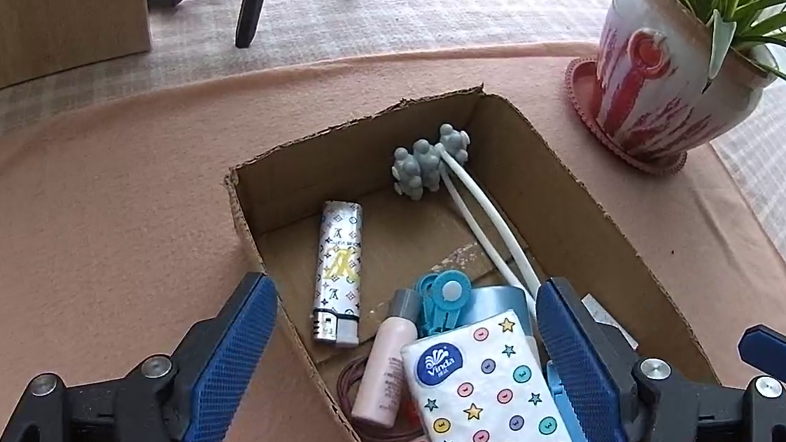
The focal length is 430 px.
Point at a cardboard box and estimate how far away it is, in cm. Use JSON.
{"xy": [571, 206], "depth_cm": 23.5}
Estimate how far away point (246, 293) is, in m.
0.098
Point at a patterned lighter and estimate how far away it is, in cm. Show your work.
Location: (337, 274)
Endpoints: (316, 273), (360, 275)
Apparent size = √((360 - 316)² + (275 - 273)²) = 44 px
True size ≈ 2.2 cm
Distance = focal length × true size / apparent size = 430 × 2.2 / 44 = 21.5 cm
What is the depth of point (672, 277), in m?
0.284
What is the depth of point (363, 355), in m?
0.199
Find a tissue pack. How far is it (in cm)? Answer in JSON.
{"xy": [486, 393], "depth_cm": 15.1}
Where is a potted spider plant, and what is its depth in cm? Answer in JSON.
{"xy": [675, 78], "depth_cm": 26.3}
